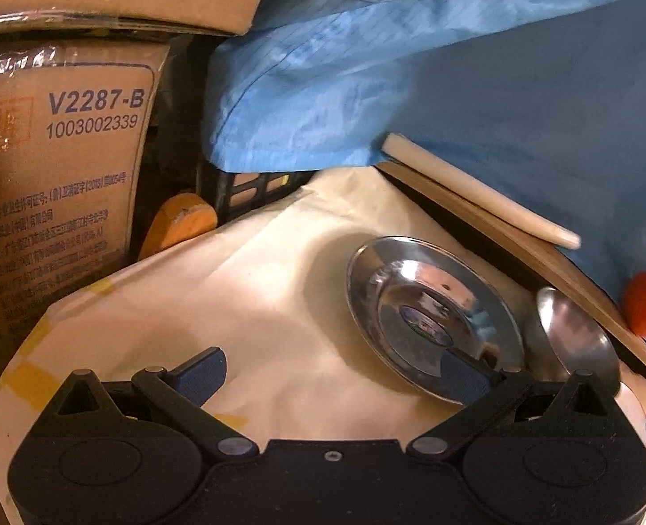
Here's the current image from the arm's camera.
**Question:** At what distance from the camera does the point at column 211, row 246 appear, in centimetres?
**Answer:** 18.7

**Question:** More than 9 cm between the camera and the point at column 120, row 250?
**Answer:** yes

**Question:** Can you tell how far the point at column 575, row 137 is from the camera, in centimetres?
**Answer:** 24.3

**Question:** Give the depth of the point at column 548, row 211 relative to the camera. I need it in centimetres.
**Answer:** 29.7

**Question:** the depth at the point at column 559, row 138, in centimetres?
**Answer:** 25.1

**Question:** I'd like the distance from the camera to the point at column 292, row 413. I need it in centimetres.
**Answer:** 15.6

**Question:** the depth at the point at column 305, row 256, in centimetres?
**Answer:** 24.2

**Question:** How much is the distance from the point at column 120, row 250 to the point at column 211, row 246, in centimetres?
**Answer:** 6.1

